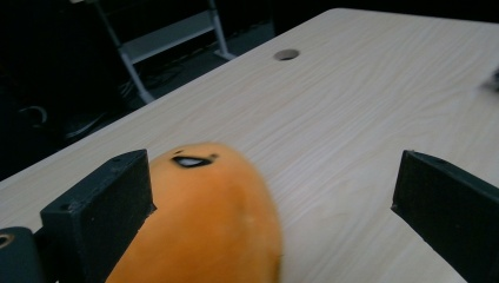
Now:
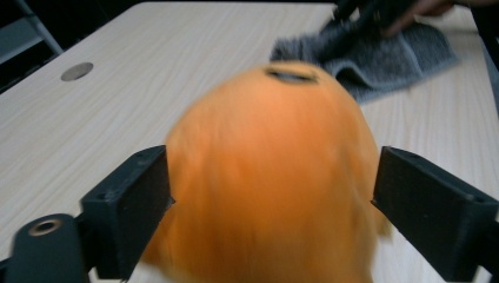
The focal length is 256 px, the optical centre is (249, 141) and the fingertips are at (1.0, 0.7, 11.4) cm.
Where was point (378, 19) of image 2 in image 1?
out of view
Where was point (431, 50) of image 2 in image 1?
out of view
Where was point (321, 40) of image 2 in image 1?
out of view
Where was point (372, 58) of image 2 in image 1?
out of view
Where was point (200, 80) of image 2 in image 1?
[407, 81]
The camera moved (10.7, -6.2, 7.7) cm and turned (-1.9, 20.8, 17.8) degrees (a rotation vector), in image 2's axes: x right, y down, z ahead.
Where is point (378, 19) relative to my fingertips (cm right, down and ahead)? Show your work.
Same point in image 1: out of view, so can't triangulate
Estimated depth ≈ 24.6 cm
Right of the camera = (x - centre x) · depth / focal length = (378 - 249) · 24.6 / 256 = 12.4 cm
Down from the camera = (y - centre y) · depth / focal length = (19 - 141) · 24.6 / 256 = -11.7 cm
Offset = (right, down, depth) - fingertips = (12.4, -11.7, 24.6) - (1.0, 0.7, 11.4) = (11.4, -12.4, 13.2) cm
Between the fingers? no
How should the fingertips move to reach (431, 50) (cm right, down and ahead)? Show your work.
Same point in image 1: out of view, so can't triangulate
Estimated depth ≈ 27.2 cm
Right of the camera ≈ 19.5 cm
Down from the camera ≈ -9.8 cm
Offset = (right, down, depth) - fingertips = (19.5, -9.8, 27.2) - (1.0, 0.7, 11.4) = (18.5, -10.5, 15.8) cm
Between the fingers? no
